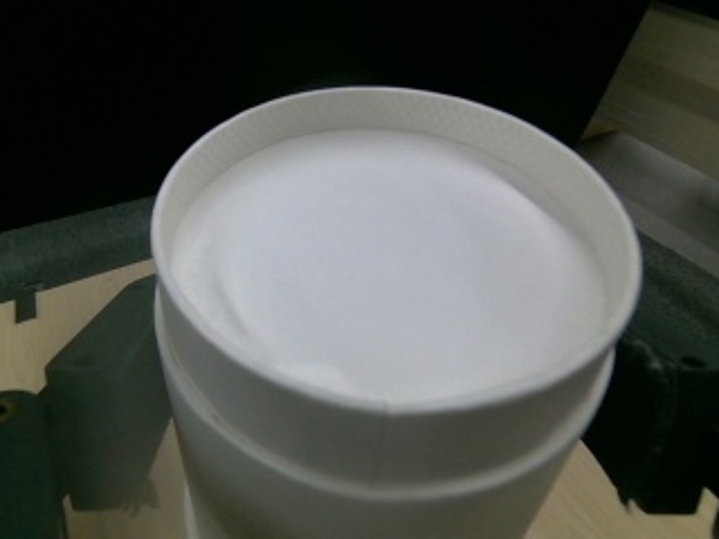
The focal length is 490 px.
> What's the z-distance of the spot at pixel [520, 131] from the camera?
9.0 cm
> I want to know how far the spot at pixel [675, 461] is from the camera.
7.8 cm
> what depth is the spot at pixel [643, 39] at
148.7 cm
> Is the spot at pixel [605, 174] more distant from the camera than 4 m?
Nope
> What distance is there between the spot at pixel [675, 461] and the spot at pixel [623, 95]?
178.9 cm
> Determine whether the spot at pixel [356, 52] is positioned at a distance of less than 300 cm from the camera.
Yep
